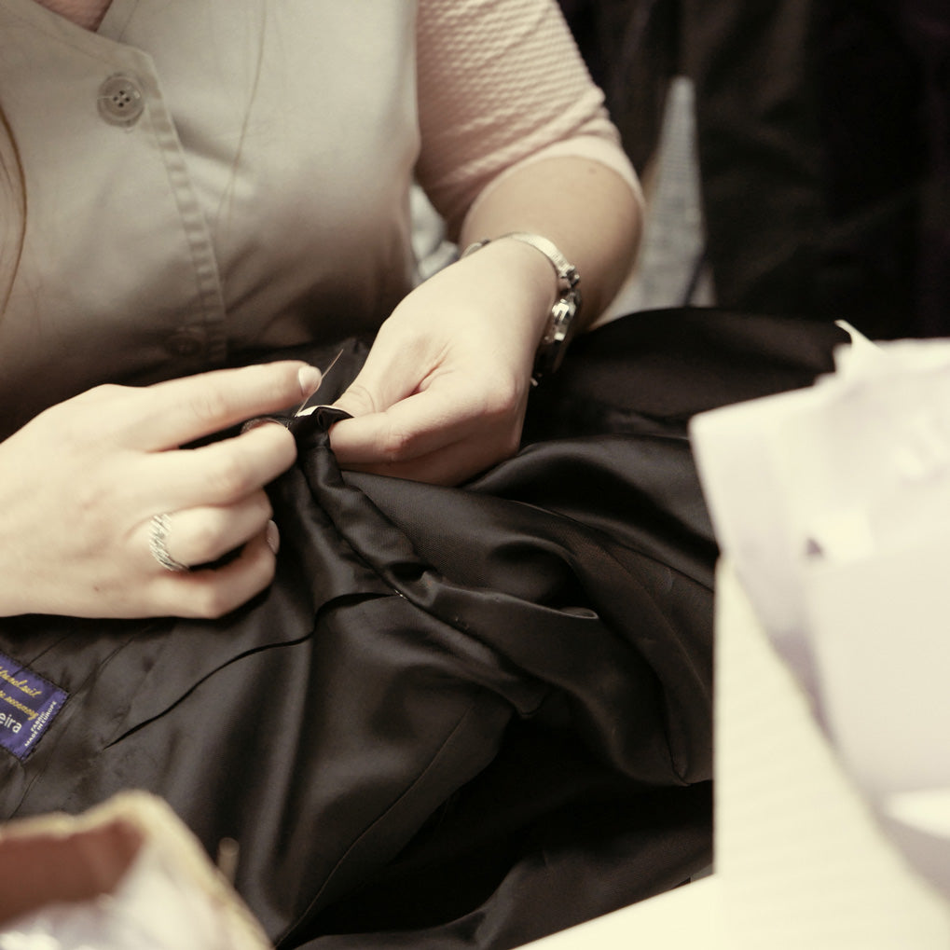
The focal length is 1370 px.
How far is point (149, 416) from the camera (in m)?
0.427
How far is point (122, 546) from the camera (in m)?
0.427
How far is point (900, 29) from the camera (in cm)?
69.7
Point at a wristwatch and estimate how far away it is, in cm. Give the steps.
Position in the image: (560, 305)
Edges: (534, 235), (558, 365)
Size in pixels = sqrt((558 - 534)**2 + (365 - 235)**2) = 132 px
Physical size ~ 5.3 cm
Depth = focal length * physical size / size in pixels = 1370 * 5.3 / 132 = 55.0 cm
